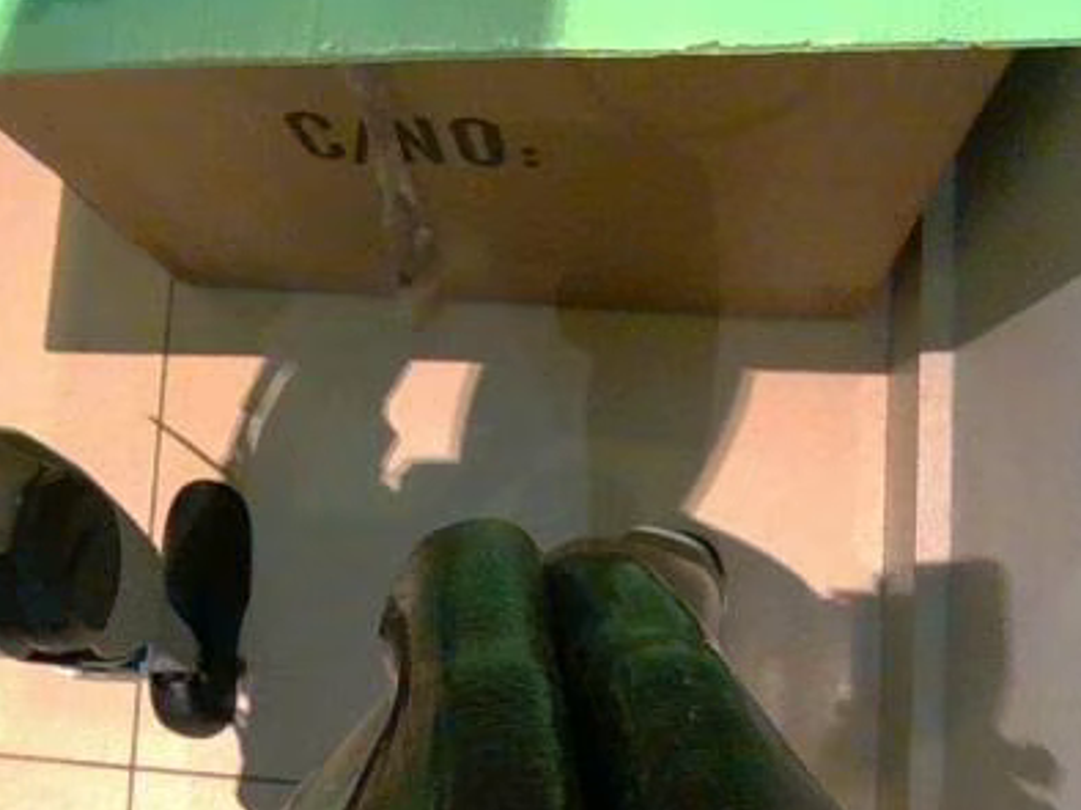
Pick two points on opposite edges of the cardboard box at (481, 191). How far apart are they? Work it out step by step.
Physical size ~ 41.8 cm
Opposite edges: (83, 200), (936, 181)
Size in the image = sqrt((936 - 83)**2 + (200 - 181)**2) = 853 px
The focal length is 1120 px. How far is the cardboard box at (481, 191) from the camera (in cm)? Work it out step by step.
Distance from the camera = focal length * physical size / size in the image = 1120 * 41.8 / 853 = 54.9 cm
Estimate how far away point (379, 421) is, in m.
0.708
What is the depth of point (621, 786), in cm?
6.4
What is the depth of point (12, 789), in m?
0.742
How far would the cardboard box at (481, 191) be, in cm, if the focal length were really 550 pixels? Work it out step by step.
Distance from the camera = focal length * physical size / size in the image = 550 * 41.8 / 853 = 27.0 cm
